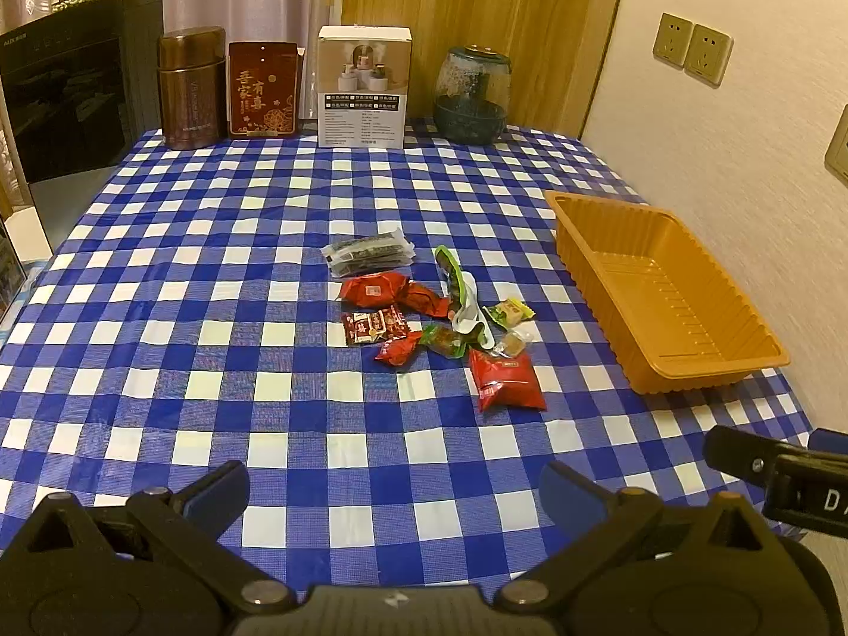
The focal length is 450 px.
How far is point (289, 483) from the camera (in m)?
0.283
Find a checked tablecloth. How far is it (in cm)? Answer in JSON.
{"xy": [199, 361], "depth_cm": 34.0}
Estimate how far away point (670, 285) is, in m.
0.484
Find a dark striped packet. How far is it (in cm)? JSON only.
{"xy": [368, 254], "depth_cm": 42.6}
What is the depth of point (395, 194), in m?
0.551
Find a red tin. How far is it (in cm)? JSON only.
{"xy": [262, 89], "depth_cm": 57.7}
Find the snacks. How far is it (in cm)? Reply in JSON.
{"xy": [445, 341], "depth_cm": 36.4}
